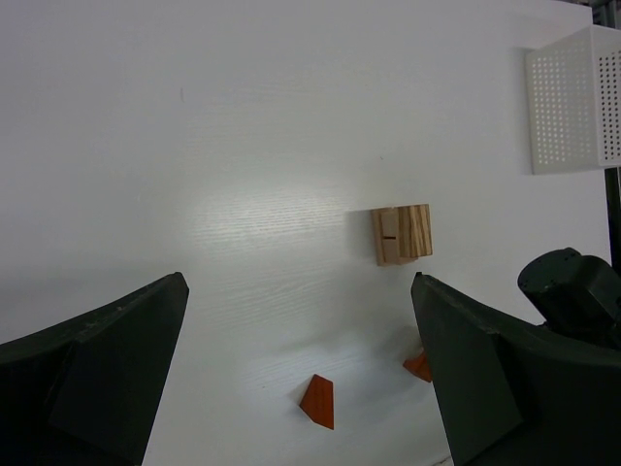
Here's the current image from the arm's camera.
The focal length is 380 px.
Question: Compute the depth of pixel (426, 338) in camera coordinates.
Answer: 12.9 cm

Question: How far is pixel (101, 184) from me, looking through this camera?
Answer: 36.1 cm

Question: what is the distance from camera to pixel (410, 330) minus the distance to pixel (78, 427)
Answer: 43.9 cm

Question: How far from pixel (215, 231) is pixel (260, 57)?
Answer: 20.3 cm

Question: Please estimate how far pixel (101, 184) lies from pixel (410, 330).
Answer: 41.3 cm

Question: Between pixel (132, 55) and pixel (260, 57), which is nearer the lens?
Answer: pixel (132, 55)

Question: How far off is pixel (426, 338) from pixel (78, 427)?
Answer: 10.1 cm

